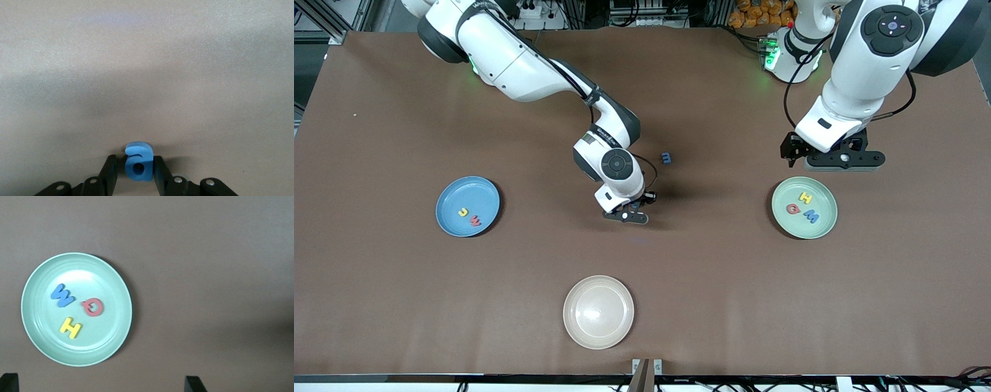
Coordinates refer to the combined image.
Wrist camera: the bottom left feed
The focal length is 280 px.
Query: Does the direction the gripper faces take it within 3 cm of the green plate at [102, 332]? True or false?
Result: false
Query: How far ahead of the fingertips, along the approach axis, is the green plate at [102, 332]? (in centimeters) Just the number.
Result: 33.4
